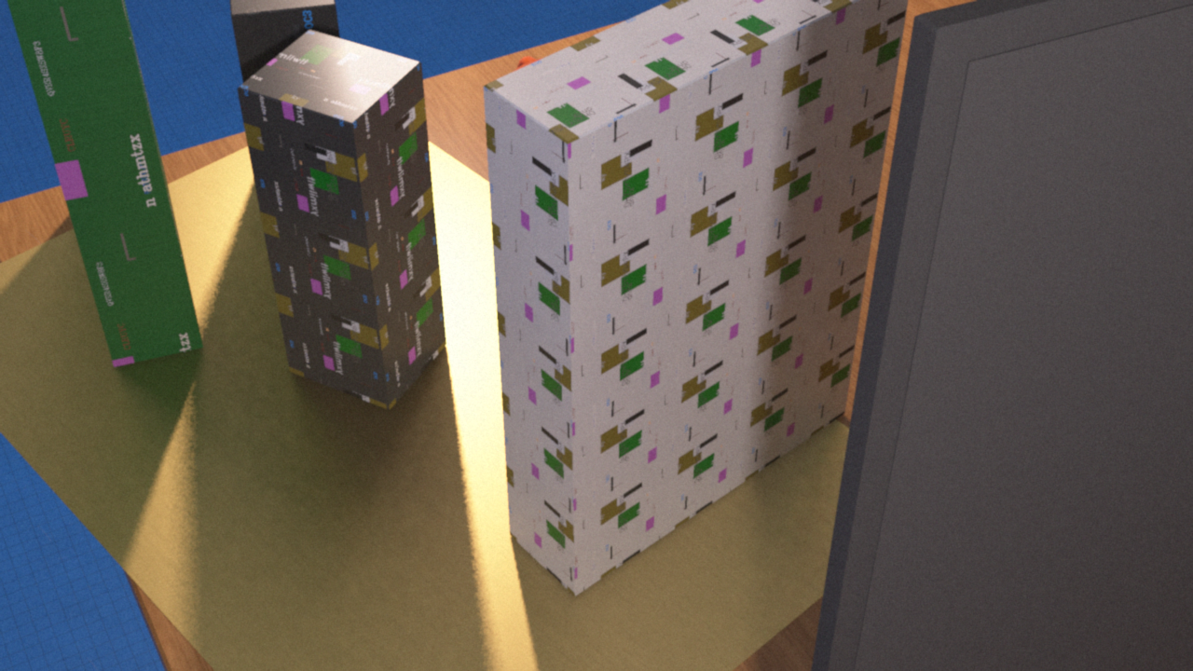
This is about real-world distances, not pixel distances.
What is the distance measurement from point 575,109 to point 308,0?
29.3cm

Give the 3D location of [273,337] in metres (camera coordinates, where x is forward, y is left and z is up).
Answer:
(0.965, 0.202, -0.001)

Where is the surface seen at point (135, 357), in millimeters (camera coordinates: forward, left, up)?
(945, 282, -13)

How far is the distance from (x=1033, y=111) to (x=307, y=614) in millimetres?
570

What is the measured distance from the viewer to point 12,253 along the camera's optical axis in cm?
102.6

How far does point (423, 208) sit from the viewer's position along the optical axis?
87.5 centimetres

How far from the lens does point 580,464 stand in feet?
2.460

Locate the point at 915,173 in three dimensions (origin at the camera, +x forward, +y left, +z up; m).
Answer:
(0.328, -0.068, 0.034)

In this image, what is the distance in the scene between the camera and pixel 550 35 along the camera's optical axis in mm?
2556

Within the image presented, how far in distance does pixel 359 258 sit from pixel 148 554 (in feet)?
0.645

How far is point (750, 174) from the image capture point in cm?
71.6

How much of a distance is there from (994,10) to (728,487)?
57.6 cm

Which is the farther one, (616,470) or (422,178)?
(422,178)

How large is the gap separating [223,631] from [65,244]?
356 millimetres

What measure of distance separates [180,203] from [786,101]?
52.0 centimetres

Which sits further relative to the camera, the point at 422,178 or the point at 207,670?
the point at 422,178

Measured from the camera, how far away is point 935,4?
4.141ft

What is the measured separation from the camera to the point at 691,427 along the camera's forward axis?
80.2 cm

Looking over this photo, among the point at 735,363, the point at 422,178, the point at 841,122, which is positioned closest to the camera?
the point at 841,122

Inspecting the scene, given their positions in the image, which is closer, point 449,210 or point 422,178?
point 422,178

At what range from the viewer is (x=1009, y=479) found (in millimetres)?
420

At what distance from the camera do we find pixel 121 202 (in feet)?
2.856

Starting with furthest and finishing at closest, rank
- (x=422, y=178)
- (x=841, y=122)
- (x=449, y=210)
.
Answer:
(x=449, y=210) > (x=422, y=178) > (x=841, y=122)
